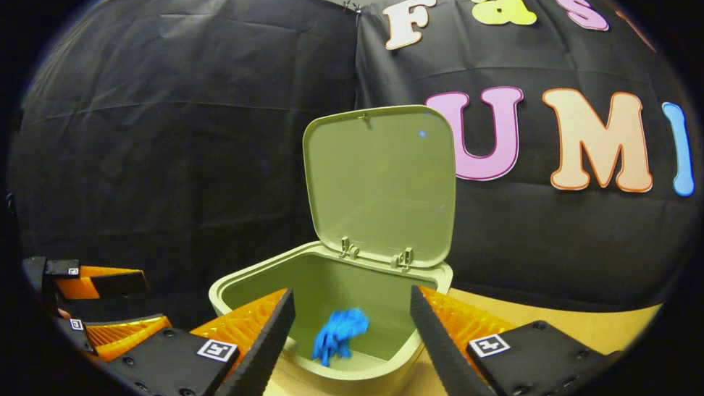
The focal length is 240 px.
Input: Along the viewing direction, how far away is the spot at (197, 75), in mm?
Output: roughly 671 mm
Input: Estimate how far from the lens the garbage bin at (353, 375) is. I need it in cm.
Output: roughly 11.5 cm
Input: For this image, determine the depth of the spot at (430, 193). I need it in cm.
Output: roughly 26.4 cm
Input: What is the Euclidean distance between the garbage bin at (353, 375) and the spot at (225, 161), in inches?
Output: roughly 35.3 in
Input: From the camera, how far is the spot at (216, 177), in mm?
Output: roughly 794 mm
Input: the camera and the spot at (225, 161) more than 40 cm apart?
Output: yes
